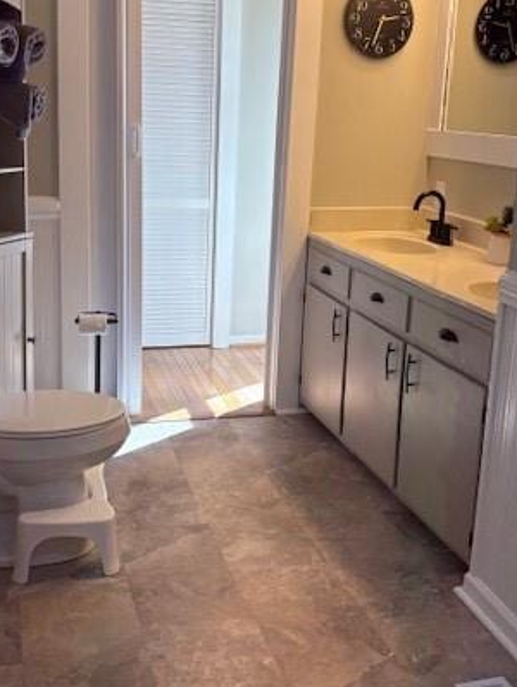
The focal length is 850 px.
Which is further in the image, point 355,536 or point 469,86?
point 469,86

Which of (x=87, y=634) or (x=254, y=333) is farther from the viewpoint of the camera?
(x=254, y=333)

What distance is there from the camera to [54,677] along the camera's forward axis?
2.10m

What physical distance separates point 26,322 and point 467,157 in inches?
73.6

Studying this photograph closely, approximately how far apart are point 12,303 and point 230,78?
206 cm

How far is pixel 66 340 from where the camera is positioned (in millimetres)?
3474

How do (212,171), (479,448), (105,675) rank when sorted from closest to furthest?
(105,675) → (479,448) → (212,171)

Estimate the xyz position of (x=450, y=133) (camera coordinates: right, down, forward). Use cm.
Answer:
(81, -88, 356)

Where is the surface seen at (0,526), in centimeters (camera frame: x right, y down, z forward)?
(-78, 55, 258)

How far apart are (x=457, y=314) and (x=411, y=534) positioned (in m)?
0.80

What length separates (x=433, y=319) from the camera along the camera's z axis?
273cm

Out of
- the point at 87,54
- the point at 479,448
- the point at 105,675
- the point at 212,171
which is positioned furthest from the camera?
the point at 212,171

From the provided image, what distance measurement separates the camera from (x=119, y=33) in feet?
10.9

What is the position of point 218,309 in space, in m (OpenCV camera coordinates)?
(-0.23, -0.20, 4.84)

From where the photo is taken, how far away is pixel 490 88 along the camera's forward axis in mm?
3329

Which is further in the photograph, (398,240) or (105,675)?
(398,240)

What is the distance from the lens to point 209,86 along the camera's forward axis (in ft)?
14.7

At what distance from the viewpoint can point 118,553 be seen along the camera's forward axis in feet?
8.58

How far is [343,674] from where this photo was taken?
219 cm

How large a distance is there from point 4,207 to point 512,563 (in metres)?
2.07

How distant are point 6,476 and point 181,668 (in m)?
0.76

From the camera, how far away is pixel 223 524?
9.49ft

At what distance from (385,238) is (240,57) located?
4.99 feet
